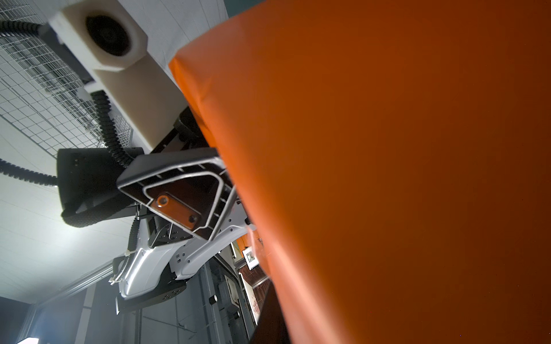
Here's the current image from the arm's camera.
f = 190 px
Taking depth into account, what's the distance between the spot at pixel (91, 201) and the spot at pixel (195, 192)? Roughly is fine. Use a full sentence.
The distance of the spot at pixel (91, 201) from the spot at pixel (195, 192) is about 5 in.
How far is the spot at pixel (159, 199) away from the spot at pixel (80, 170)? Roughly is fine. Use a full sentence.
The Euclidean distance from the spot at pixel (159, 199) to the spot at pixel (80, 170) measures 4 in.
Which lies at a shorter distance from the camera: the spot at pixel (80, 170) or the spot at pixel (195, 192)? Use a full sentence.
Between the spot at pixel (80, 170) and the spot at pixel (195, 192), the lens is nearest to the spot at pixel (195, 192).
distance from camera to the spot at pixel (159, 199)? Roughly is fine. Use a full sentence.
The spot at pixel (159, 199) sits 4 in from the camera.
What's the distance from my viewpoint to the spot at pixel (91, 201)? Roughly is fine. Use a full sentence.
The depth of the spot at pixel (91, 201) is 7 in.
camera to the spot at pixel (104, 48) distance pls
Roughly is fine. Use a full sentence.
Seen from the camera, the spot at pixel (104, 48) lies at a depth of 5 in.
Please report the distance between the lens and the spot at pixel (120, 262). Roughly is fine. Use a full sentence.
The distance from the camera to the spot at pixel (120, 262) comes out to 12 in.
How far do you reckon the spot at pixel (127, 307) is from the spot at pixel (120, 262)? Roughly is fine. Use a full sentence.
The spot at pixel (120, 262) lies at a distance from the spot at pixel (127, 307) of about 3 in.
